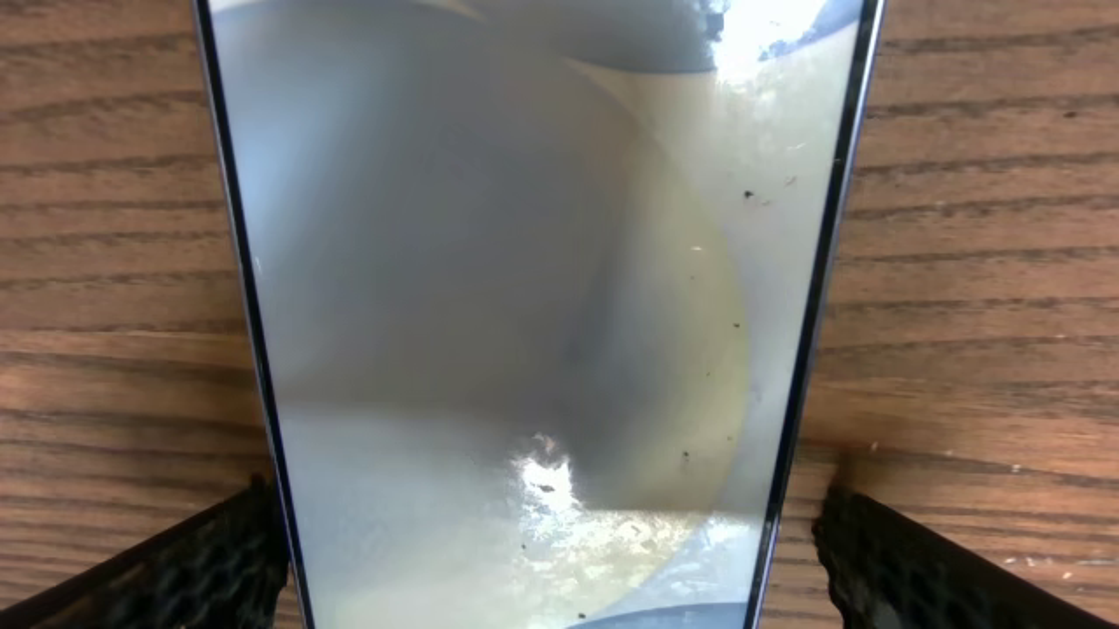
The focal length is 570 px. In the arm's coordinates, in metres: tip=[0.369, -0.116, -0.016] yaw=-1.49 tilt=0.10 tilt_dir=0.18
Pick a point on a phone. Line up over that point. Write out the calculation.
Phone: at (537, 175)
Going straight down, the gripper lands at: (555, 516)
Gap right in the image ≈ -0.001 m
Gap up in the image ≈ 0.057 m
Image right, in the arm's axes = (cos(yaw), sin(yaw)) = (cos(-1.49), sin(-1.49)) = (0.081, -0.997)
Image up, in the arm's axes = (-sin(yaw), cos(yaw)) = (0.997, 0.081)
Move = gap right × image right + gap up × image up = -0.001 × (0.081, -0.997) + 0.057 × (0.997, 0.081) = (0.057, 0.006) m
Target = tip + move = (0.369, -0.116) + (0.057, 0.006) = (0.426, -0.110) m
Distance to move = √(0.057² + 0.006²) = 0.057 m
Lined up before moving (within 0.02 m)? 0.057 ≥ 0.02, so no
